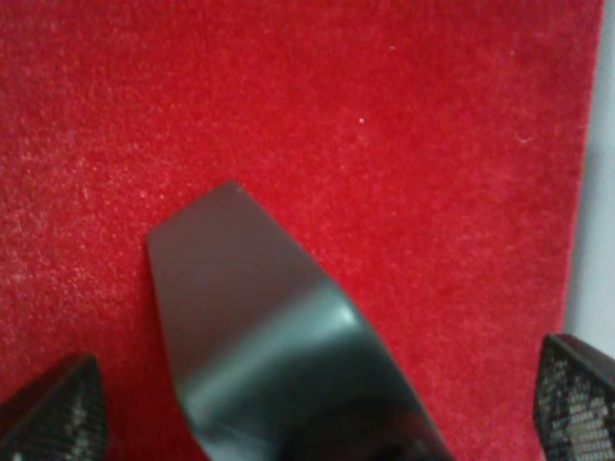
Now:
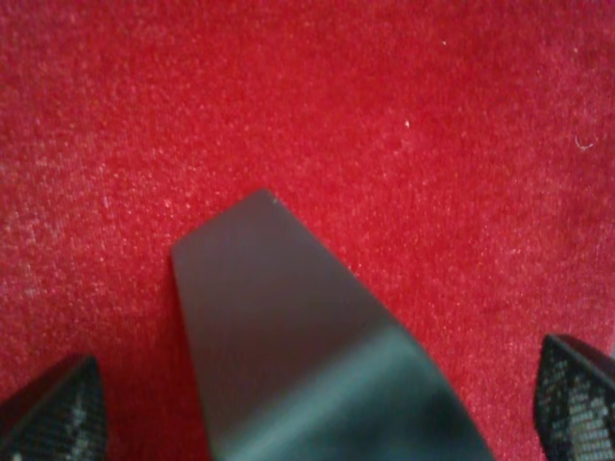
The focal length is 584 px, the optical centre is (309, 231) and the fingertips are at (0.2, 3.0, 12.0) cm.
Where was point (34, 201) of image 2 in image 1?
[19, 192]
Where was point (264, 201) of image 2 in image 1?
[231, 191]
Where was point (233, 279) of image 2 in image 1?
[202, 255]
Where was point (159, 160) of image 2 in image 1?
[135, 155]
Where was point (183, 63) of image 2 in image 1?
[154, 67]
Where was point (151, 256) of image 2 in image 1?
[128, 243]
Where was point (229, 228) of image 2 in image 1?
[199, 215]
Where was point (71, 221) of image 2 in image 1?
[54, 211]
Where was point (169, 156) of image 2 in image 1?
[143, 150]
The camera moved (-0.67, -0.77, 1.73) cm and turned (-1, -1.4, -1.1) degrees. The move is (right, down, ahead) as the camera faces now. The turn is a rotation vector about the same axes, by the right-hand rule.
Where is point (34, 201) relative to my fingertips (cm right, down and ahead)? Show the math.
Same point in image 1: (19, 192)
Lens distortion: small
Without the rotation = (19, 192) rotated by (1, 1.4, 1.1) degrees = (37, 177)
Disparity in y = 177 − 201 = -24 px
Pixels from centre = 177 − 231 = -54 px
Depth = (focal length × move down − pixels from centre × move ahead) ÷ disparity = (584 × (-0.77) − (-54) × 1.73) ÷ (-24) = (-449.68 − (-93.42)) ÷ (-24) = -356.26 ÷ (-24) = 14.8 cm
Right of the camera = (x − centre x) × depth ÷ focal length = (34 − 309) × 14.8 ÷ 584 = -7.0 cm
Down from the camera = (y − centre y) × depth ÷ focal length = (201 − 231) × 14.8 ÷ 584 = -0.8 cm
Offset = (right, down, depth) − fingertips = (-7.0, -0.8, 14.8) − (0.2, 3.0, 12.0) = (-7.2, -3.8, 2.8) cm
Between the fingers? no
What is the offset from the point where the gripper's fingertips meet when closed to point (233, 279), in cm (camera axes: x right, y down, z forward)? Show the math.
Same point in image 1: (202, 255)
Lens distortion: small
Without the rotation = (202, 255) rotated by (1, 1.4, 1.1) degrees = (216, 243)
Disparity in y = 243 − 279 = -36 px
Pixels from centre = 243 − 231 = 12 px
Depth = (focal length × move down − pixels from centre × move ahead) ÷ disparity = (584 × (-0.77) − 12 × 1.73) ÷ (-36) = (-449.68 − 20.76) ÷ (-36) = -470.44 ÷ (-36) = 13.1 cm
Right of the camera = (x − centre x) × depth ÷ focal length = (233 − 309) × 13.1 ÷ 584 = -1.7 cm
Down from the camera = (y − centre y) × depth ÷ focal length = (279 − 231) × 13.1 ÷ 584 = 1.1 cm
Offset = (right, down, depth) − fingertips = (-1.7, 1.1, 13.1) − (0.2, 3.0, 12.0) = (-1.9, -1.9, 1.1) cm
Between the fingers? no
